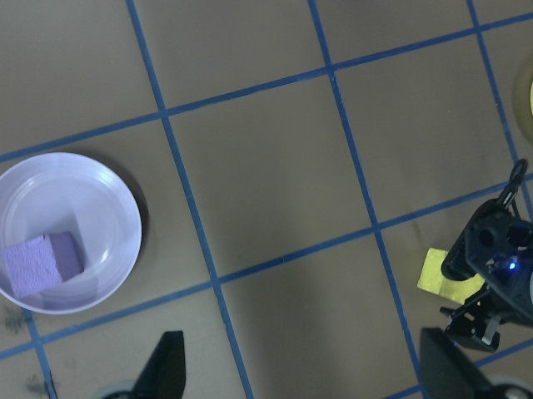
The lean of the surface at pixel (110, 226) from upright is 86 deg.
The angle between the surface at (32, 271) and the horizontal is 0 deg.
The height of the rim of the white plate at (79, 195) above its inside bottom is 2.1 centimetres.
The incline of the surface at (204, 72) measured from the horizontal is 0 deg.
